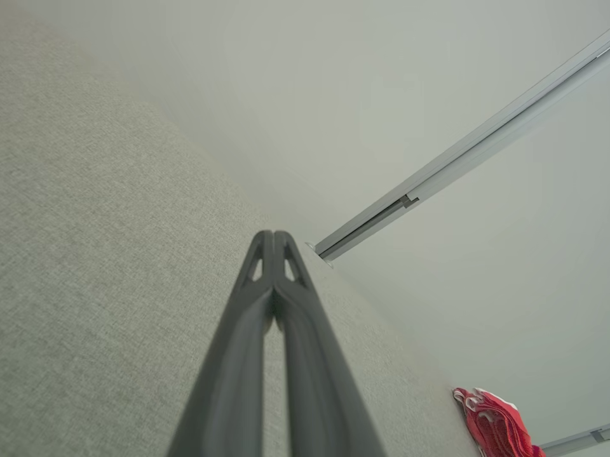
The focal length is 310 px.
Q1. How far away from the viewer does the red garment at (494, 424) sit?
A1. In camera coordinates, the red garment at (494, 424) has a depth of 0.496 metres.

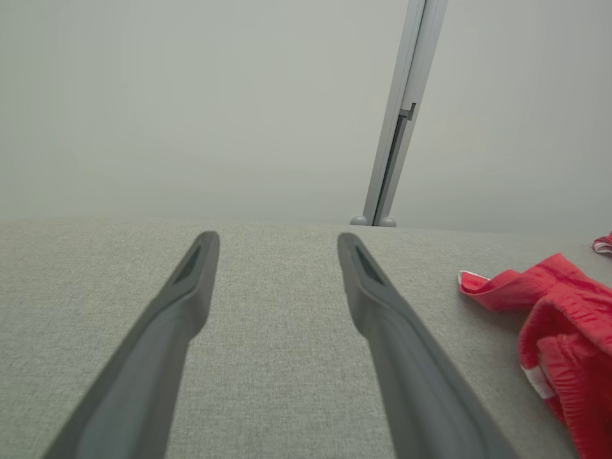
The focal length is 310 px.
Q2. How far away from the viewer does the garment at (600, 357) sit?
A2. In camera coordinates, the garment at (600, 357) has a depth of 0.173 metres.

